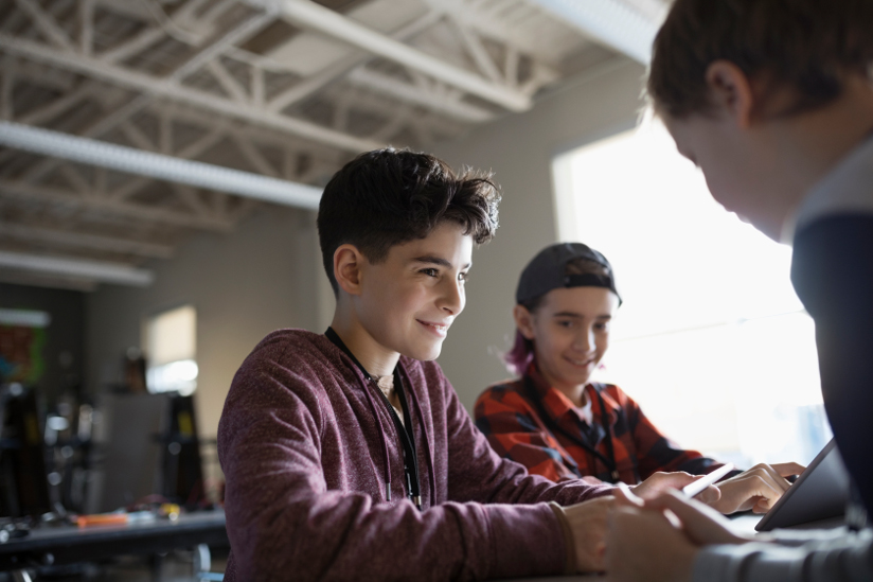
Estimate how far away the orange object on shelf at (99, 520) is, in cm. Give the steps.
Edges: (75, 521), (128, 518)
Physical size: about 18.3 cm
Size in the image = sqrt((128 - 75)^2 + (521 - 518)^2) = 53 px
Focal length: about 710 px
Distance from the camera = focal length * physical size / size in the image = 710 * 18.3 / 53 = 245.2 cm
